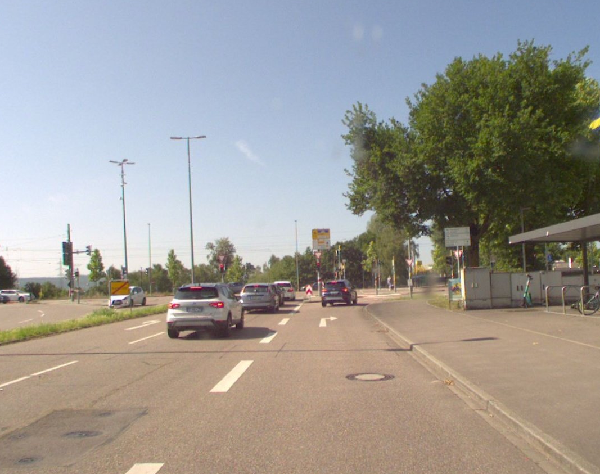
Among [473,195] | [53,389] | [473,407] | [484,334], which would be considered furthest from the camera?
[473,195]

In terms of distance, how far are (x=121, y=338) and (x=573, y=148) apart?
17.1 metres

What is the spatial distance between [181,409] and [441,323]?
36.8 feet

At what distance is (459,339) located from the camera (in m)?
11.8

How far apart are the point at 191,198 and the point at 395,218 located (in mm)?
20328

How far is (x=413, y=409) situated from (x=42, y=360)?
8.66m

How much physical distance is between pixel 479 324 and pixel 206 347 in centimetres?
746

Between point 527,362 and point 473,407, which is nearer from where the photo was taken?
point 473,407

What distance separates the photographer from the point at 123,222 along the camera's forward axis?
5723 cm

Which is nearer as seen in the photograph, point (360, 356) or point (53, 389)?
point (53, 389)

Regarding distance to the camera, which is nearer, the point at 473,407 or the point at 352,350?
the point at 473,407

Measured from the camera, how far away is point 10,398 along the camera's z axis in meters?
7.62

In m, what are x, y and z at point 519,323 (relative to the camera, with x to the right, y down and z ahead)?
(5.93, 2.29, 14.31)

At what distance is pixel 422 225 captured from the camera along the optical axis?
3082cm

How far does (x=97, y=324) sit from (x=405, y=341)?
12.8 m

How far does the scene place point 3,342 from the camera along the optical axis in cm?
1488

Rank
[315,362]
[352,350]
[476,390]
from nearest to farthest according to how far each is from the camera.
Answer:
[476,390]
[315,362]
[352,350]

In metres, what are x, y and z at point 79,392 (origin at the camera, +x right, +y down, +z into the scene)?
(-3.19, 2.24, 7.91)

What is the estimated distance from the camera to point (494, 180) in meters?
20.3

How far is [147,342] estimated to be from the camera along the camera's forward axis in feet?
47.6

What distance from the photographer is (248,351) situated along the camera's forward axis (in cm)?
1208

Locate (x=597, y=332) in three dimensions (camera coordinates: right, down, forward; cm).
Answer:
(644, 204, 1142)

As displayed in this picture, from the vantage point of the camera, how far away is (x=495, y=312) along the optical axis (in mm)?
18558
